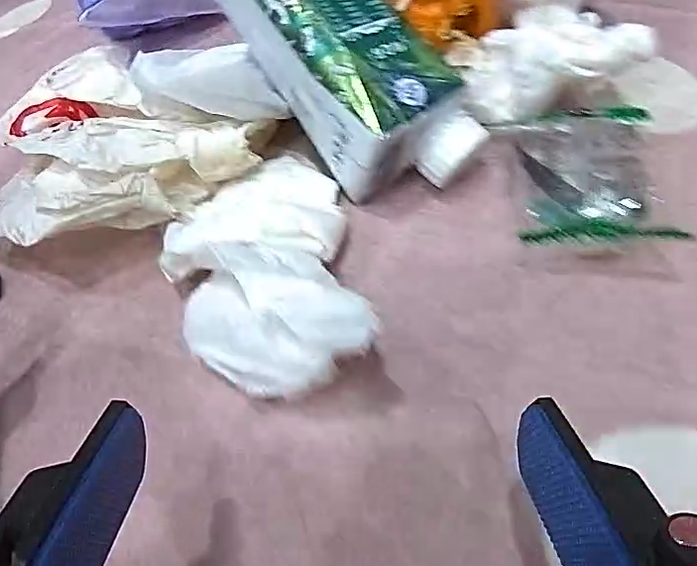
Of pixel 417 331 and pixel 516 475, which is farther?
pixel 417 331

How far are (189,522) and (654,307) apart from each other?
6.13 inches

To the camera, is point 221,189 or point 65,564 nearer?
point 65,564

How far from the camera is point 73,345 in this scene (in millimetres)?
205

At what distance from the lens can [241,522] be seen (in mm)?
158

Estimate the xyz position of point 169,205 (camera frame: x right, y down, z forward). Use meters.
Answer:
(-0.064, -0.027, 0.209)

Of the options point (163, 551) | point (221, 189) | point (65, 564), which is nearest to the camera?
point (65, 564)

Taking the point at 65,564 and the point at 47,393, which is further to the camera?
the point at 47,393

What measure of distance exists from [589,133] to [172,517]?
19.1 cm

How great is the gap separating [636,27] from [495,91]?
0.064 metres

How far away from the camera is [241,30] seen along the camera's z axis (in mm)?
226

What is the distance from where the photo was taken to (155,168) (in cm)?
20.9

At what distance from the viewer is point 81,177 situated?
0.703ft

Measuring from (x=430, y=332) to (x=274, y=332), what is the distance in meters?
0.054

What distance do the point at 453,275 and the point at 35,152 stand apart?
0.170m

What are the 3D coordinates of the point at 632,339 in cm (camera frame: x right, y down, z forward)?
(8.7, 1.8, 17.3)

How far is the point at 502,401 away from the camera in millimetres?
169

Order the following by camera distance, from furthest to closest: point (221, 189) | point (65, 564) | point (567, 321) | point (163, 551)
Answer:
1. point (221, 189)
2. point (567, 321)
3. point (163, 551)
4. point (65, 564)

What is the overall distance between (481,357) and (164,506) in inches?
4.07

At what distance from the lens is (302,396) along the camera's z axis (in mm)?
180

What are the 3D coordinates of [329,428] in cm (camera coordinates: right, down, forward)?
(-0.5, 4.2, 17.2)

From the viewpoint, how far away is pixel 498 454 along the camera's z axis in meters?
0.159

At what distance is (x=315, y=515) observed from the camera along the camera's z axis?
15.6 cm
